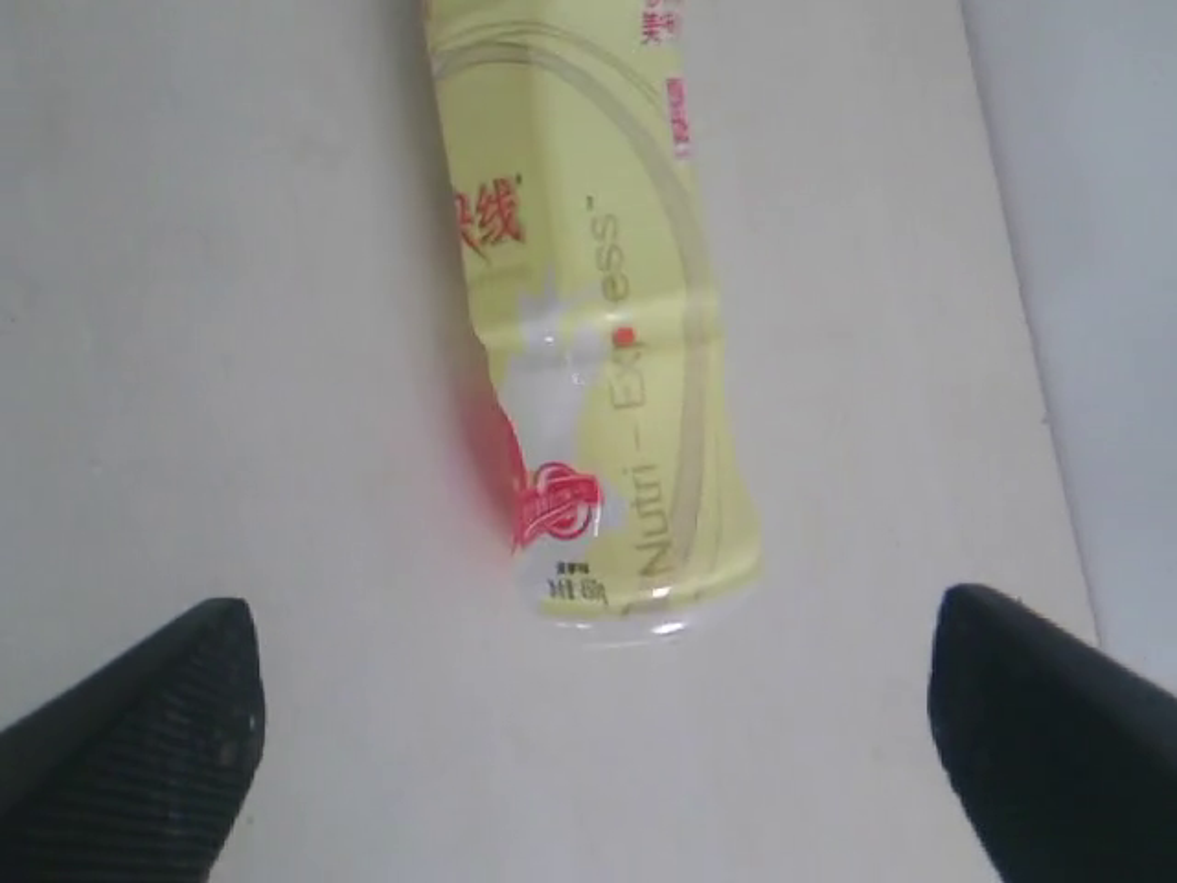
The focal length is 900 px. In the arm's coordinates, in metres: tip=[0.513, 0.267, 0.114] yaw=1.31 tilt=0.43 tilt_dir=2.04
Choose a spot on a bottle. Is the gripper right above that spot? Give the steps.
Bottle: pixel (589, 332)
Spot straight below the gripper: (419, 485)
Offset right in the picture ≈ 0.028 m
Offset up in the picture ≈ 0.044 m
Picture right, in the arm's axes = (cos(yaw), sin(yaw)) = (cos(1.31), sin(1.31)) = (0.258, 0.966)
Picture up, in the arm's axes = (-sin(yaw), cos(yaw)) = (-0.966, 0.258)
Move = offset right × picture right + offset up × picture up = 0.028 × (0.258, 0.966) + 0.044 × (-0.966, 0.258) = (-0.035, 0.038) m
New position = tip + move = (0.513, 0.267) + (-0.035, 0.038) = (0.478, 0.305) m
Length of the move = √((-0.035)² + 0.038²) = 0.052 m
Lined up (within 0.02 m)? 0.052 ≥ 0.02, so no
